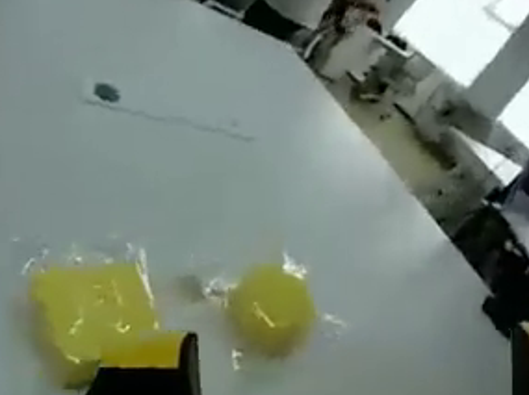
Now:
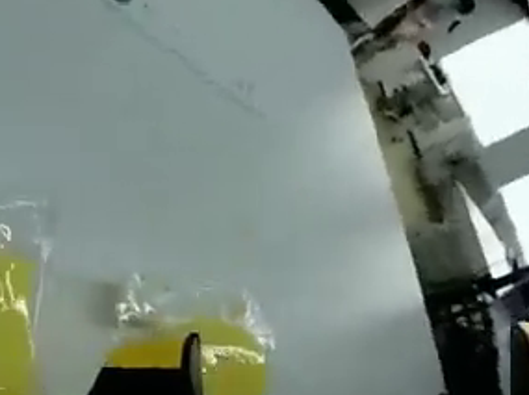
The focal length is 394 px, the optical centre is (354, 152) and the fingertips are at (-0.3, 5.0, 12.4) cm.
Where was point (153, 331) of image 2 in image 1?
[227, 296]
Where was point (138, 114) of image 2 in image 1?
[163, 168]
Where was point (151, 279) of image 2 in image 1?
[215, 264]
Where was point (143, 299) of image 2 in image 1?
[215, 278]
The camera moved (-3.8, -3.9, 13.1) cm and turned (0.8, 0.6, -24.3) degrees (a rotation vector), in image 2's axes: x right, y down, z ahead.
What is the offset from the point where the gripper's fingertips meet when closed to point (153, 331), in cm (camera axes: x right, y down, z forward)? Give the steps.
Same point in image 1: (227, 296)
Lens distortion: too large to triangulate
Depth: about 21.8 cm
Right of the camera: about -13.4 cm
Down from the camera: about 12.0 cm
Offset = (right, down, depth) - fingertips = (-13.4, 12.0, 21.8) - (-0.3, 5.0, 12.4) = (-13.1, 7.0, 9.4) cm
Is that point where the fingertips would close? no
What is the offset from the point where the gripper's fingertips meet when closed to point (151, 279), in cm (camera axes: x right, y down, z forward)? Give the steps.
Same point in image 1: (215, 264)
Lens distortion: too large to triangulate
Depth: about 23.8 cm
Right of the camera: about -14.2 cm
Down from the camera: about 8.9 cm
Offset = (right, down, depth) - fingertips = (-14.2, 8.9, 23.8) - (-0.3, 5.0, 12.4) = (-13.9, 3.9, 11.4) cm
Is that point where the fingertips would close? no
